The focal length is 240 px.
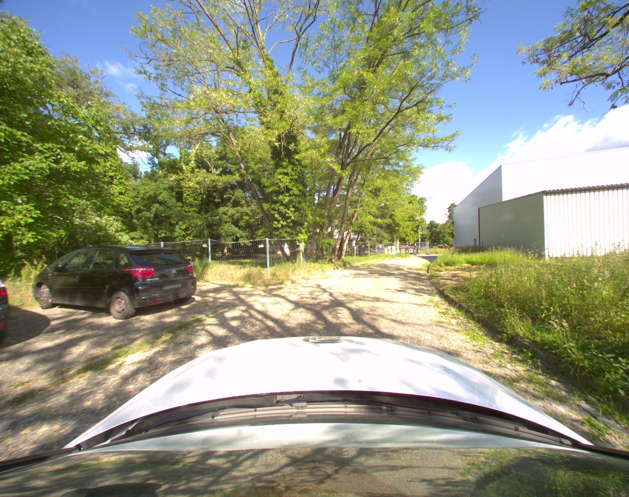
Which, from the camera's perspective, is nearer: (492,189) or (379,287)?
(379,287)

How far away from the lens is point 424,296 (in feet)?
24.4

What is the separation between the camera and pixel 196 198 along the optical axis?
28.6m

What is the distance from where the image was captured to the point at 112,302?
17.7 feet

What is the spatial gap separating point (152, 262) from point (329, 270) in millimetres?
11271

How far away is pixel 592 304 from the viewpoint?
3364mm

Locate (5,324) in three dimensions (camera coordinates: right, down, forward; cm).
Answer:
(-462, 112, 346)

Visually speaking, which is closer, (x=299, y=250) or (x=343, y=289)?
(x=343, y=289)

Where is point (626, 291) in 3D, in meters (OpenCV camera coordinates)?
(4.16, 0.59, 3.18)

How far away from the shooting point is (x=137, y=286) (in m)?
5.22

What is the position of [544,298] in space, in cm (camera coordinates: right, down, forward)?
(383, 86, 400)

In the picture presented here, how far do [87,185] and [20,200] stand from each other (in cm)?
227

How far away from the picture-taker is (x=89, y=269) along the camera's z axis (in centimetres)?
567

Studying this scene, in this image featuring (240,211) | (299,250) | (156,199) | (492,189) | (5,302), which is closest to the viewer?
(5,302)

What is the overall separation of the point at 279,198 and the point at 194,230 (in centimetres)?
2072

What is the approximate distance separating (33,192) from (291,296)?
12.0 metres

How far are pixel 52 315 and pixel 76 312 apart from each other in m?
0.41

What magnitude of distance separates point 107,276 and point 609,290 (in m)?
9.34

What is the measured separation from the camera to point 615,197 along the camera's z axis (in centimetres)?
1273

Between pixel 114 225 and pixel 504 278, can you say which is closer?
pixel 504 278

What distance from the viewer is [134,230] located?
26.2 m

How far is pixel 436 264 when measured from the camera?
15.8 meters

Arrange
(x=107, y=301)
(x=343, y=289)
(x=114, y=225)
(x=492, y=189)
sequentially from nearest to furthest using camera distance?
(x=107, y=301), (x=343, y=289), (x=114, y=225), (x=492, y=189)
